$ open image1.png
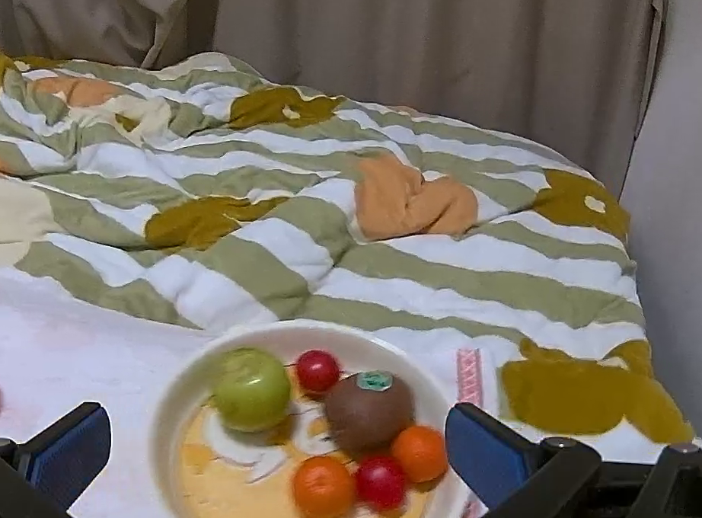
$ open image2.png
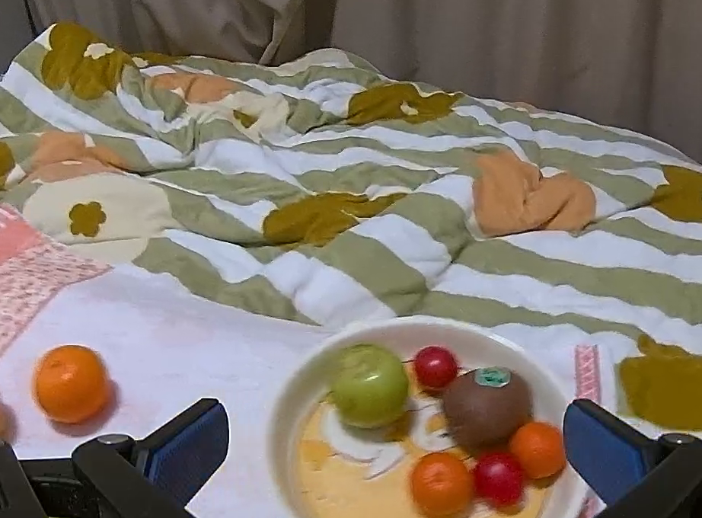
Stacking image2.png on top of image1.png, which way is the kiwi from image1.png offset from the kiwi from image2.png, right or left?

left

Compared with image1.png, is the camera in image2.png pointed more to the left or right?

left

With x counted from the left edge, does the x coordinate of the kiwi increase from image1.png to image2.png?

yes

